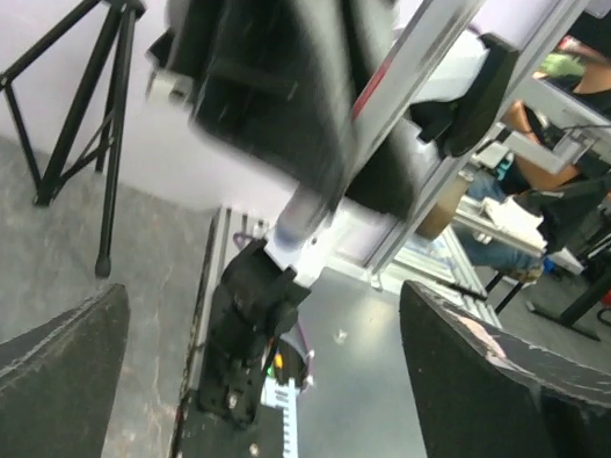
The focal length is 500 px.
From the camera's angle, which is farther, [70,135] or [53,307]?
[70,135]

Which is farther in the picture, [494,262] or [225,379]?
[494,262]

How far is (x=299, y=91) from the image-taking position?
143 mm

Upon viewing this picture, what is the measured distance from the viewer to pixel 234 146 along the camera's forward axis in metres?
0.167

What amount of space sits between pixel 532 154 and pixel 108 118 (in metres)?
0.715

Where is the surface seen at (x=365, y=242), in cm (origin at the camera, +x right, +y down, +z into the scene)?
(10.4, 2.4, 89.3)

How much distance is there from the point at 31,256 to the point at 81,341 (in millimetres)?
525

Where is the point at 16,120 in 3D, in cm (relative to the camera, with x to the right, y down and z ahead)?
(-35.0, -13.2, 57.9)

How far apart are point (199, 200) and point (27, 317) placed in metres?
0.377

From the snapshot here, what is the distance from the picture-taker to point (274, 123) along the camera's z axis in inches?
6.08

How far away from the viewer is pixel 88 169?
29.07 inches

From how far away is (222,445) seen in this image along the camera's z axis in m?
0.491

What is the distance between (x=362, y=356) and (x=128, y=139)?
477mm

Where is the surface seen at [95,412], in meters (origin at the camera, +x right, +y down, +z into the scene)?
(-0.050, 0.043, 0.114)

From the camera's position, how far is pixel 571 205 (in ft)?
5.058

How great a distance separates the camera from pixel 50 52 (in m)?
0.667

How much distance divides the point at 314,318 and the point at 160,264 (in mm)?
234

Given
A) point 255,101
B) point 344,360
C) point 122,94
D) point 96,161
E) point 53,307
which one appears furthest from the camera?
point 96,161

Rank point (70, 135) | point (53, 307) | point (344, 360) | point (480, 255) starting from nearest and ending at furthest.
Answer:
1. point (53, 307)
2. point (70, 135)
3. point (344, 360)
4. point (480, 255)

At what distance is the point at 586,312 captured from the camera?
11.163 feet

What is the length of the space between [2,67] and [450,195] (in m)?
0.843

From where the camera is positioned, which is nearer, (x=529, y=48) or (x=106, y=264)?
(x=106, y=264)

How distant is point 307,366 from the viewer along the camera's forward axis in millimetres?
635
